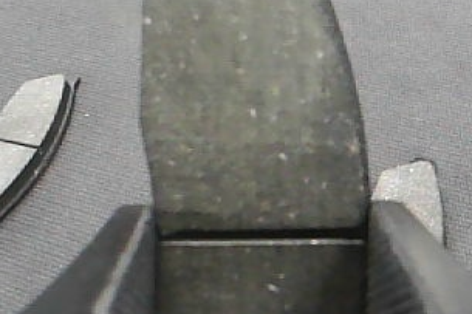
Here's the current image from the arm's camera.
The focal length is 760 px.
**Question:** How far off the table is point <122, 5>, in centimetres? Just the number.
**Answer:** 0.0

